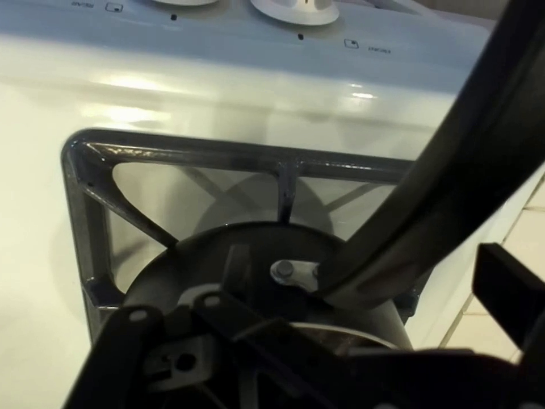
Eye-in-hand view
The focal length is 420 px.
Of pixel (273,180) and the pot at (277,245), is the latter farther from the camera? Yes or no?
no
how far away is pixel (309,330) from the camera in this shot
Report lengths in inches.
~7.1 inches
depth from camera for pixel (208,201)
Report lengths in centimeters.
~30.5 centimeters
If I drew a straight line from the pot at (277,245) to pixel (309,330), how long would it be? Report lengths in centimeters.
~5.6 centimeters
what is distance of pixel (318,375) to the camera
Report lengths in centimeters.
~8.0 centimeters
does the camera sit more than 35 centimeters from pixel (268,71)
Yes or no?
no
